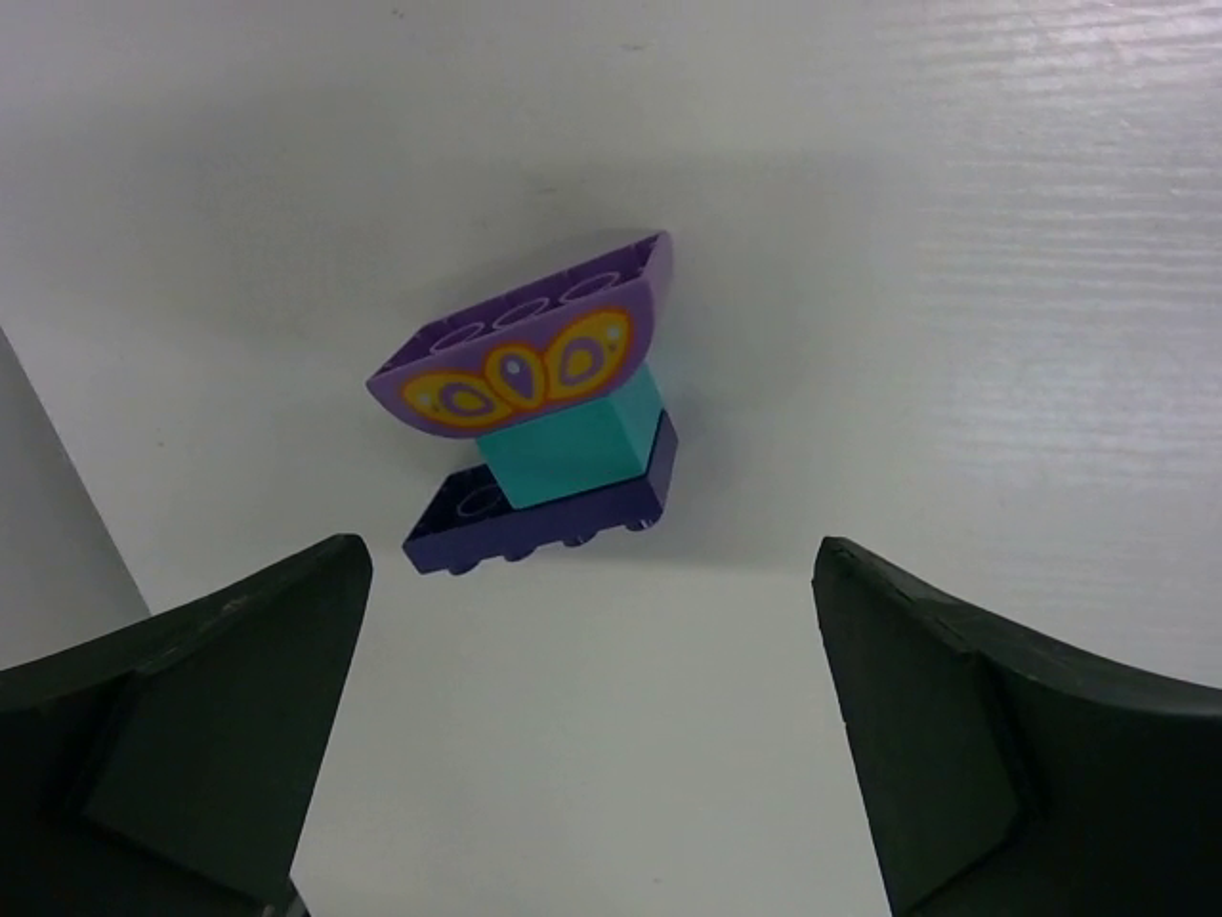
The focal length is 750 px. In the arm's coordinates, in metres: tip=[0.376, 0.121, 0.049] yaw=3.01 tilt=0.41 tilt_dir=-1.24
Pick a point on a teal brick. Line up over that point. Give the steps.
Teal brick: pixel (596, 444)
Going straight down, the gripper lands at: (600, 515)
Gap right in the image ≈ 0.000 m
Gap up in the image ≈ 0.017 m
Image right, in the arm's axes = (cos(yaw), sin(yaw)) = (cos(3.01), sin(3.01)) = (-0.991, 0.131)
Image up, in the arm's axes = (-sin(yaw), cos(yaw)) = (-0.131, -0.991)
Move = gap right × image right + gap up × image up = 0.000 × (-0.991, 0.131) + 0.017 × (-0.131, -0.991) = (-0.002, -0.017) m
Goal = tip + move = (0.376, 0.121) + (-0.002, -0.017) = (0.374, 0.104) m
Length of the move = √((-0.002)² + (-0.017)²) = 0.017 m
Lined up to begin with (within 0.02 m)? 0.017 < 0.02, so yes
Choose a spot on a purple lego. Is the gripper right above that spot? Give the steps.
Purple lego: pixel (545, 348)
Going straight down, the gripper lands at: (600, 515)
Gap right in the image ≈ -0.009 m
Gap up in the image ≈ 0.038 m
Image right, in the arm's axes = (cos(yaw), sin(yaw)) = (cos(3.01), sin(3.01)) = (-0.991, 0.131)
Image up, in the arm's axes = (-sin(yaw), cos(yaw)) = (-0.131, -0.991)
Move = gap right × image right + gap up × image up = -0.009 × (-0.991, 0.131) + 0.038 × (-0.131, -0.991) = (0.004, -0.039) m
Goal = tip + move = (0.376, 0.121) + (0.004, -0.039) = (0.380, 0.082) m
Length of the move = √(0.004² + (-0.039)²) = 0.039 m
Lined up (within 0.02 m)? 0.039 ≥ 0.02, so no
